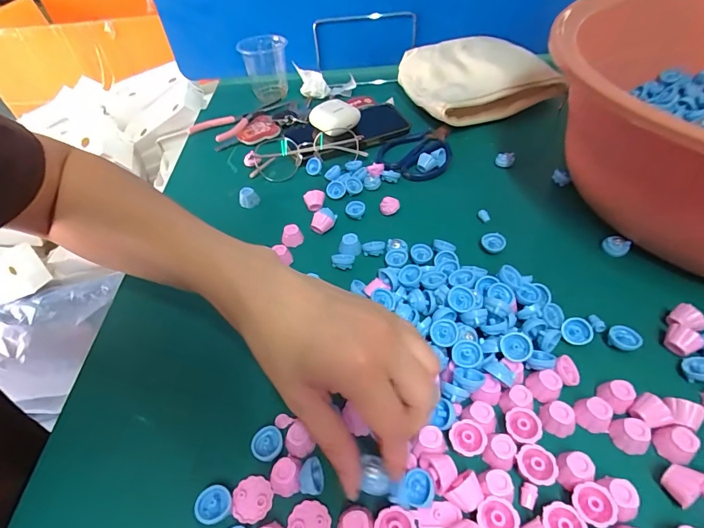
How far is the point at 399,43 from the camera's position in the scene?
1.962 feet

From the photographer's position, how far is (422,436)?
23.3 cm

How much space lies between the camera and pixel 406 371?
7.61 inches

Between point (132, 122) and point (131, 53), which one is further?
point (131, 53)

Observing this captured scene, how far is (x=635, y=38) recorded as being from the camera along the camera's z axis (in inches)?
16.48

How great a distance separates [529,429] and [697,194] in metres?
0.18

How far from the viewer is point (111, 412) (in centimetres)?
26.6

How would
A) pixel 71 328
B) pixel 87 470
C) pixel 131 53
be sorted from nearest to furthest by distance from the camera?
1. pixel 87 470
2. pixel 71 328
3. pixel 131 53

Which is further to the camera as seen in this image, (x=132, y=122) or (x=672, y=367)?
(x=132, y=122)

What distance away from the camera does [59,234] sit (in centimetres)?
29.4

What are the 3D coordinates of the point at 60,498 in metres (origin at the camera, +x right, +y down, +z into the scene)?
(-0.171, 0.138, 0.233)

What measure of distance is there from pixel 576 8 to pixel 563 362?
32.2 centimetres

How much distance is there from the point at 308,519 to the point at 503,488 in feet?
0.35

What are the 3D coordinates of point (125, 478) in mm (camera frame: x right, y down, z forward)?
(-138, 131, 242)

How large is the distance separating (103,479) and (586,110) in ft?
1.32

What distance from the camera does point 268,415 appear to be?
26.2 centimetres

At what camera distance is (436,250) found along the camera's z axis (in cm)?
34.2

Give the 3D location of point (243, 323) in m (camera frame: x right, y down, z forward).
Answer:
(-0.059, 0.032, 0.214)

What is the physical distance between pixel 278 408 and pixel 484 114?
0.41 metres

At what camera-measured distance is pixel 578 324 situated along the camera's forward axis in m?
0.28

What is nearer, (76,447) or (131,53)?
(76,447)

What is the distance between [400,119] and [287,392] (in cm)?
39.7

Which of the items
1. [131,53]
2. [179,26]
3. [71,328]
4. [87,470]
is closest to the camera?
[87,470]
